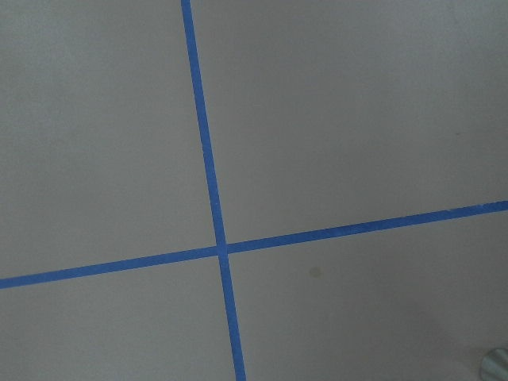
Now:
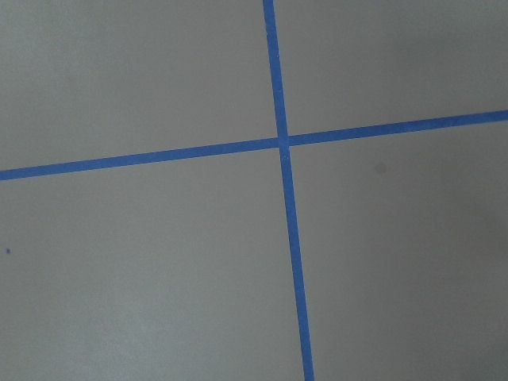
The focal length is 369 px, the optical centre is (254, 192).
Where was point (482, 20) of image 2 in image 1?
[394, 135]
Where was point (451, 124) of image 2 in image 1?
[376, 228]
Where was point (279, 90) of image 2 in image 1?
[217, 202]
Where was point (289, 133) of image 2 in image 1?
[227, 242]
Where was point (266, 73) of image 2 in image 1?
[204, 187]
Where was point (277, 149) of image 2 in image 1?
[216, 257]
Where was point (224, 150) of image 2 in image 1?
[166, 260]
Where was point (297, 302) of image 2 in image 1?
out of view
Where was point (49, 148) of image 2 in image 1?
out of view
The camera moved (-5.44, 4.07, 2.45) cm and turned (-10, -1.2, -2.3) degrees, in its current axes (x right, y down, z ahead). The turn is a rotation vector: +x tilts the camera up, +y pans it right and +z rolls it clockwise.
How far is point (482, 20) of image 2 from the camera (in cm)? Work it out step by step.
Same point in image 1: (394, 135)
Lens distortion: small
With the camera's turn undone = (394, 135) rotated by (10, 1.2, 2.3) degrees = (413, 72)
Parallax in x = 413 − 482 = -69 px
Pixels from centre = 413 − 254 = 159 px
Depth = (focal length × move right − pixels from centre × move ahead) ÷ parallax = (369 × (-5.44) − 159 × 2.45) ÷ (-69) = (-2007.36 − 389.55) ÷ (-69) = -2396.91 ÷ (-69) = 34.7 cm
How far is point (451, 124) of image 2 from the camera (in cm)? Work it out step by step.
Same point in image 1: (376, 228)
Lens distortion: small
With the camera's turn undone = (376, 228) rotated by (10, 1.2, 2.3) degrees = (384, 169)
Parallax in x = 384 − 451 = -67 px
Pixels from centre = 384 − 254 = 130 px
Depth = (focal length × move right − pixels from centre × move ahead) ÷ parallax = (369 × (-5.44) − 130 × 2.45) ÷ (-67) = (-2007.36 − 318.5) ÷ (-67) = -2325.86 ÷ (-67) = 34.7 cm
